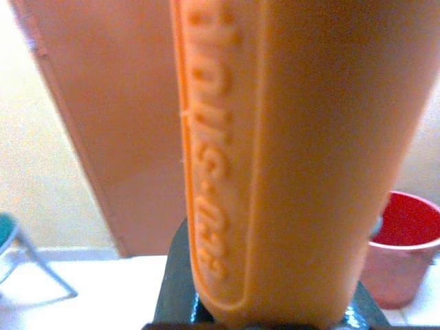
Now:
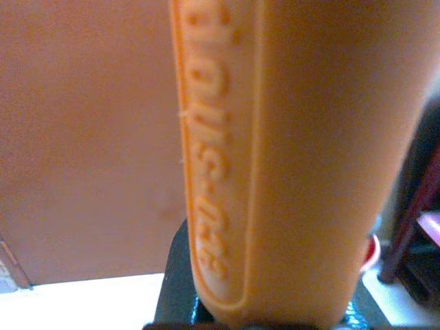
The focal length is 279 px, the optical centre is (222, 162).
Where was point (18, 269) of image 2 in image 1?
[121, 241]
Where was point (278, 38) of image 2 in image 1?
on the gripper
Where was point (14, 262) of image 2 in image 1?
[118, 236]
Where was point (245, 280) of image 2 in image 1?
moved
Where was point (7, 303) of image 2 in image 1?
[111, 269]
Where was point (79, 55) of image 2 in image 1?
hidden
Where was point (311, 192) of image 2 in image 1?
moved
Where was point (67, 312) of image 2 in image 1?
[156, 280]
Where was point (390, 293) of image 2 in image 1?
out of view
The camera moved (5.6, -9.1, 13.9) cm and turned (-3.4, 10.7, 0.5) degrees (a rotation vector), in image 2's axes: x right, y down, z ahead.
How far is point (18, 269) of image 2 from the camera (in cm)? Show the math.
In image 1: (121, 241)
Lens distortion: small
Corrected for the turn = (121, 241) rotated by (3.4, -10.7, -0.5) degrees = (60, 231)
Shift in x = 60 - 18 = 42 px
Pixels from centre = 60 - 222 = -162 px
Depth = (focal length * move right - pixels from centre * move ahead) / shift = (279 * 5.6 - (-162) * 13.9) / 42 = (1562.4 - (-2251.8)) / 42 = 3814.2 / 42 = 90.8 cm
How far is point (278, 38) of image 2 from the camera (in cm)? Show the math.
In image 1: it moves with the camera, so can't triangulate
Estimated depth: about 4.3 cm
